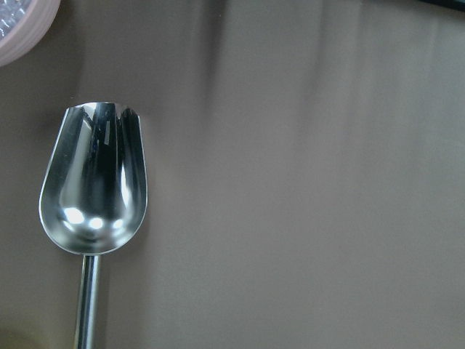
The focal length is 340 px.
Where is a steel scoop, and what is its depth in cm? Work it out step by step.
Position in the image: (92, 203)
Edge pixels: (39, 210), (132, 236)
Span in the image = sqrt((132 - 39)^2 + (236 - 210)^2) = 97 px
Physical span: about 8.7 cm
Depth = focal length * physical span / span in the image = 340 * 8.7 / 97 = 30.5 cm
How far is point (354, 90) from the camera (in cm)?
35.9
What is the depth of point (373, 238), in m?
0.375
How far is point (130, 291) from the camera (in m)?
0.360
